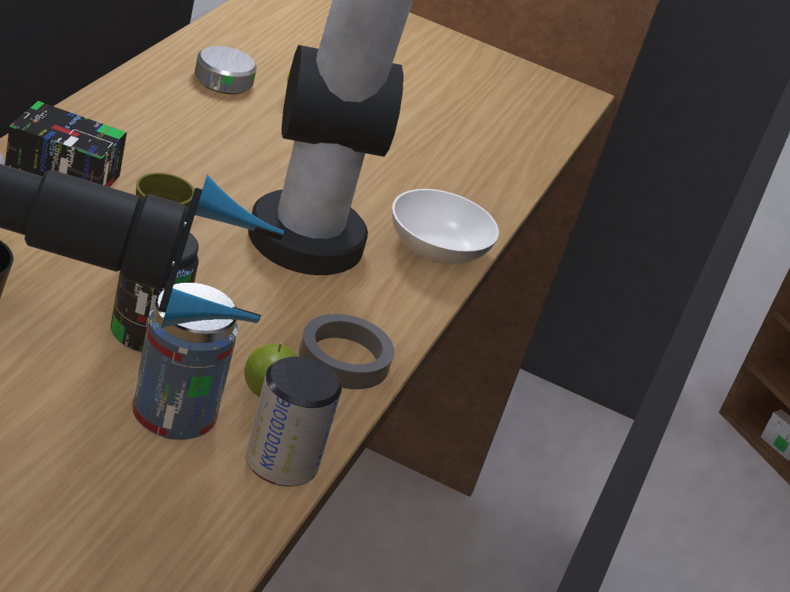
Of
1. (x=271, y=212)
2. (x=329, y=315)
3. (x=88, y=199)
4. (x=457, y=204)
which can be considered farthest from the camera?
(x=457, y=204)

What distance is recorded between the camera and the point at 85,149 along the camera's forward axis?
1.691 meters

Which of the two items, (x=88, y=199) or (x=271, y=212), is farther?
(x=271, y=212)

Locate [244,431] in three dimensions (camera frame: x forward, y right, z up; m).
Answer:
(1.455, -0.152, -0.137)

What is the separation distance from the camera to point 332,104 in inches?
63.05

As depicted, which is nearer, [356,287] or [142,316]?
[142,316]

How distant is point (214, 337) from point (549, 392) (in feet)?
6.323

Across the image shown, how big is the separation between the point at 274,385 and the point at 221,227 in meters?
0.441

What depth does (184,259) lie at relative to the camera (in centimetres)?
145.8

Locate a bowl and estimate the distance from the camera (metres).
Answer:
(443, 226), 1.864 metres

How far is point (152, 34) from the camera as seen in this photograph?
97.99 inches

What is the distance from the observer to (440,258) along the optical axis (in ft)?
5.792

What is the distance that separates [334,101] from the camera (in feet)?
5.250

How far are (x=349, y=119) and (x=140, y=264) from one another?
0.536 meters

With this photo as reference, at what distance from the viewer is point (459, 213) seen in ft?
6.125

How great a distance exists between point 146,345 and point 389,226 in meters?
0.541

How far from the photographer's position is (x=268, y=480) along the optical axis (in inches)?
54.98

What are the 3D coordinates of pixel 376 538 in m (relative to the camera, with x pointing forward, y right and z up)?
(2.690, -0.034, -0.454)
